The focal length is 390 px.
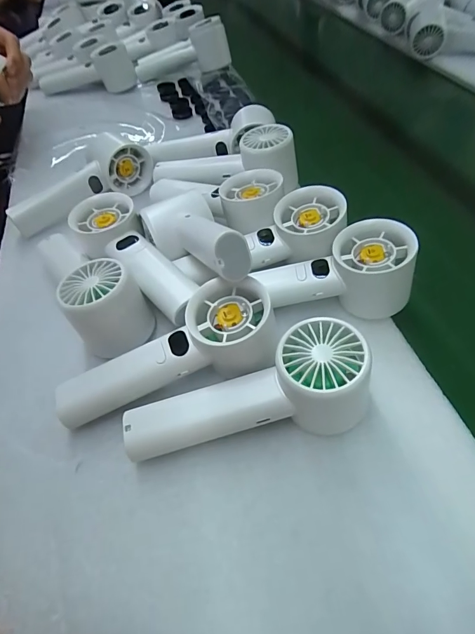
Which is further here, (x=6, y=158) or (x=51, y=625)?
(x=6, y=158)

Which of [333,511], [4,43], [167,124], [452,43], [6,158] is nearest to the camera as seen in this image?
[333,511]

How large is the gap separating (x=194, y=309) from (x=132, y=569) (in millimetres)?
157

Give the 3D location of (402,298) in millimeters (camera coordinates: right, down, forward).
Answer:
(124, -14, 291)

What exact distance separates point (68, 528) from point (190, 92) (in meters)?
0.621

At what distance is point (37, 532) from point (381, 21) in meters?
0.958

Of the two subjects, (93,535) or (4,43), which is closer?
(93,535)

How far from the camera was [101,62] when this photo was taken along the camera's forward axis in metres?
0.607

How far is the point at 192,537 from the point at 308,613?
71 millimetres

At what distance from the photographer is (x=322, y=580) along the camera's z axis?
20.2 centimetres

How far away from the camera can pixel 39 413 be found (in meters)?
0.279

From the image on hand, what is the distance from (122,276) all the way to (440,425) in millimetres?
236

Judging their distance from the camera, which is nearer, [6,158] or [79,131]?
[79,131]

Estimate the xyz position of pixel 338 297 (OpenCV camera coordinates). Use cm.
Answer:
(7.9, -1.5, 30.3)

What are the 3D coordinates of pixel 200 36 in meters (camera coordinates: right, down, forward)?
(-0.059, -0.446, 0.617)

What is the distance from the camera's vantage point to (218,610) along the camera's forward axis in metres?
0.199

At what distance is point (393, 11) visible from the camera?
0.698m

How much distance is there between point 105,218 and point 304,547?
293mm

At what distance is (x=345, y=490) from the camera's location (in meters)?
0.227

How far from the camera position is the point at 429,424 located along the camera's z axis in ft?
0.811

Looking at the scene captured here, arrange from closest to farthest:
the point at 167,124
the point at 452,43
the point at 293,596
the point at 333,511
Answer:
the point at 293,596, the point at 333,511, the point at 167,124, the point at 452,43

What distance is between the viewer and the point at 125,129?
1.864 feet

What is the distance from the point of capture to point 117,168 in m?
0.430
